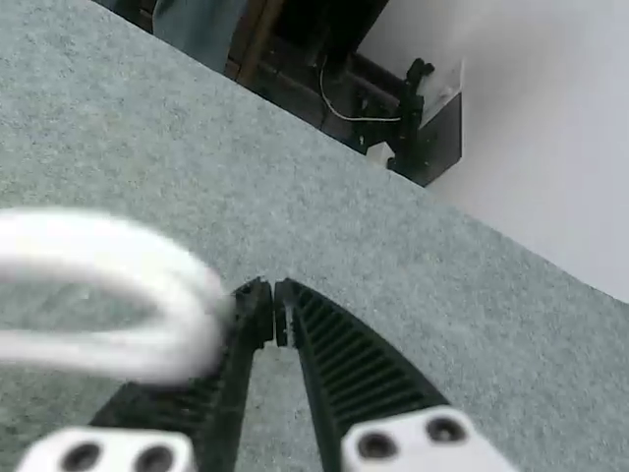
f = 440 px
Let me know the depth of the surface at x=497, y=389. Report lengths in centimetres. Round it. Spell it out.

thirty-six centimetres

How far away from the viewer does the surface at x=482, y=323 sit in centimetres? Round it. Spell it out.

thirty-nine centimetres

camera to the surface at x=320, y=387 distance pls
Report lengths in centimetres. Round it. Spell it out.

ten centimetres

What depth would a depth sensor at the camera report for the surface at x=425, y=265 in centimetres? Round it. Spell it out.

forty centimetres

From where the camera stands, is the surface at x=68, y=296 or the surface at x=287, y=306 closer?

the surface at x=287, y=306

